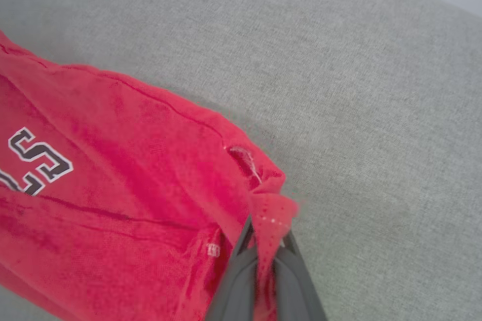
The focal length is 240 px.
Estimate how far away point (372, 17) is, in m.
0.228
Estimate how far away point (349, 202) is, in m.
0.186
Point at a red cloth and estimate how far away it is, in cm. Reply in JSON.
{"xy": [117, 184], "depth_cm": 18.1}
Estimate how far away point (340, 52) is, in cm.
21.4
